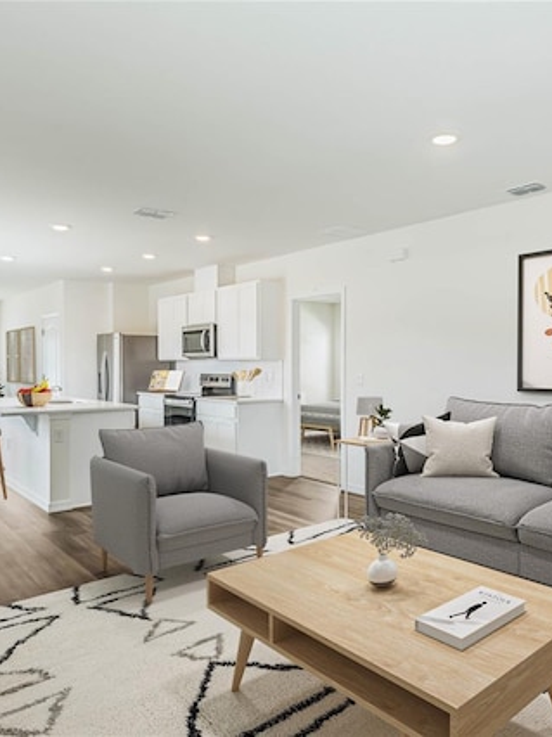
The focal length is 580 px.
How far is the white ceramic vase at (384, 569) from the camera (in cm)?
216.2
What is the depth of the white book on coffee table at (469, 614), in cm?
186.4
